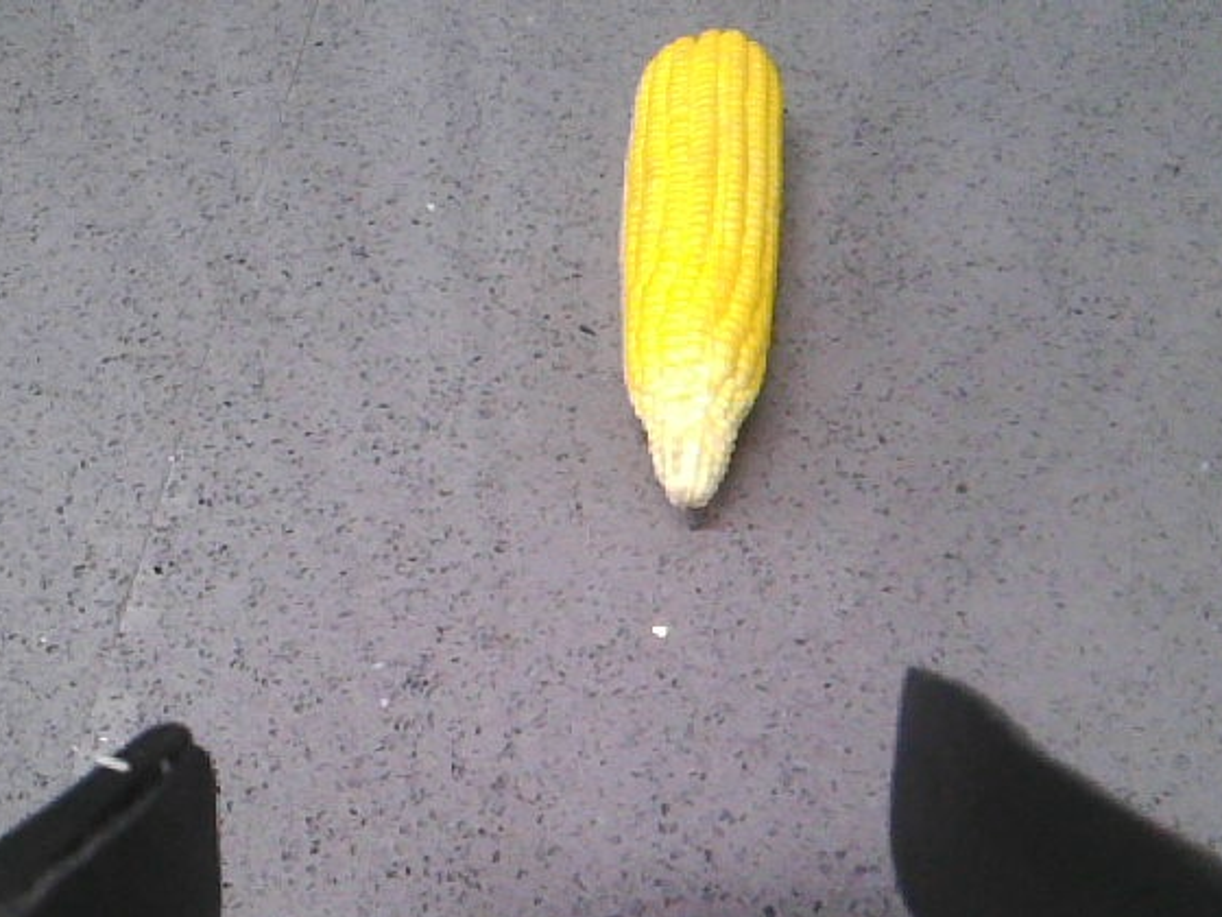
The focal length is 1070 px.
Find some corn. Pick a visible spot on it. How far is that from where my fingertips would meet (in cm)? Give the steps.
Where the fingertips would meet: pixel (568, 793), depth ≈ 11.7 cm
Corn: pixel (701, 217), depth ≈ 31.8 cm
Forward = object depth − fingertip depth = 31.8 − 11.7 = 20.1 cm
Right of the fingertips ≈ 4.4 cm
Down from the fingertips ≈ -11.5 cm
Straight-line distance = √(forward² + right² + down²) = √(20.1² + 4.4² + (-11.5)²) = 23.6 cm
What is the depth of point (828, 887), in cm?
25.4
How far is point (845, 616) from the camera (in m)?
0.29
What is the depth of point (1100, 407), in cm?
33.2
